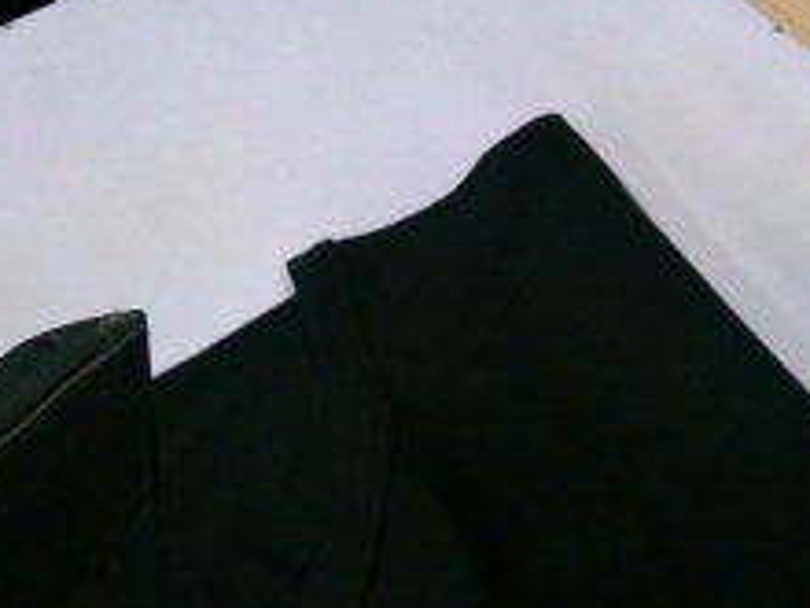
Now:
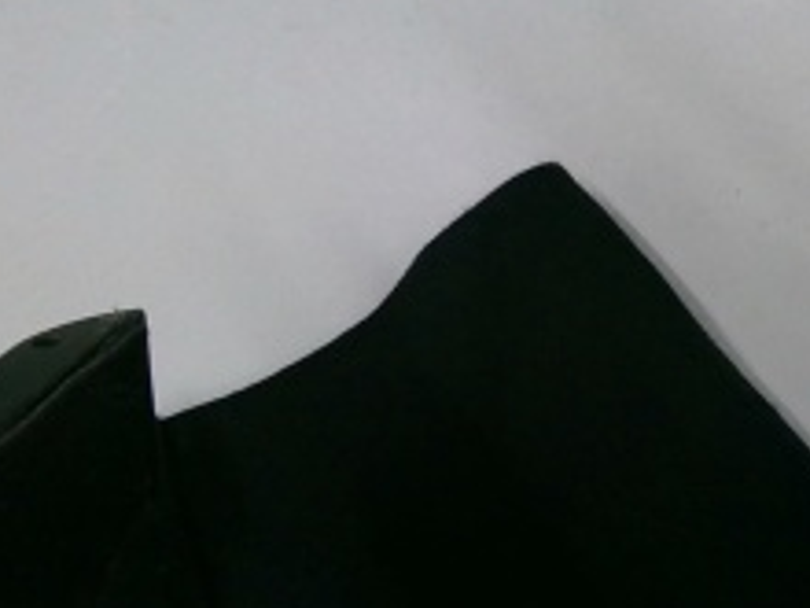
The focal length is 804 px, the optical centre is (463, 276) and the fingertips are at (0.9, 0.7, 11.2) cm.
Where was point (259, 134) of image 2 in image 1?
[380, 104]
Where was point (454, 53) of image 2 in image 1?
[500, 59]
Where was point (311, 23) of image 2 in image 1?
[414, 41]
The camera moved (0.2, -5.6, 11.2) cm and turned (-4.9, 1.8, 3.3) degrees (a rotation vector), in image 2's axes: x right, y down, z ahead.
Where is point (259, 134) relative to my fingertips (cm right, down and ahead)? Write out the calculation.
Same point in image 1: (380, 104)
Lens distortion: small
Corrected for the turn = (380, 104) rotated by (4.9, -1.8, -3.3) degrees = (340, 36)
Parallax in y = 36 - 134 = -98 px
Pixels from centre = 36 - 276 = -240 px
Depth = (focal length × move down - pixels from centre × move ahead) / parallax = (804 × (-5.6) - (-240) × 11.2) / (-98) = (-4502.4 - (-2688)) / (-98) = -1814.4 / (-98) = 18.5 cm
Right of the camera = (x - centre x) × depth / focal length = (259 - 463) × 18.5 / 804 = -4.7 cm
Down from the camera = (y - centre y) × depth / focal length = (134 - 276) × 18.5 / 804 = -3.3 cm
From the fingertips = (right, down, depth) - fingertips = (-4.7, -3.3, 18.5) - (0.9, 0.7, 11.2) = (-5.6, -4.0, 7.3) cm
Between the fingers? no
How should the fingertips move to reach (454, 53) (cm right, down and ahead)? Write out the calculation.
Same point in image 1: (500, 59)
Lens distortion: small
Corrected for the turn = (500, 59) rotated by (4.9, -1.8, -3.3) degrees = (460, -18)
Parallax in y = -18 - 53 = -71 px
Pixels from centre = -18 - 276 = -294 px
Depth = (focal length × move down - pixels from centre × move ahead) / parallax = (804 × (-5.6) - (-294) × 11.2) / (-71) = (-4502.4 - (-3292.8)) / (-71) = -1209.6 / (-71) = 17.0 cm
Right of the camera = (x - centre x) × depth / focal length = (454 - 463) × 17.0 / 804 = -0.2 cm
Down from the camera = (y - centre y) × depth / focal length = (53 - 276) × 17.0 / 804 = -4.7 cm
From the fingertips = (right, down, depth) - fingertips = (-0.2, -4.7, 17.0) - (0.9, 0.7, 11.2) = (-1.1, -5.4, 5.8) cm
Between the fingers? no
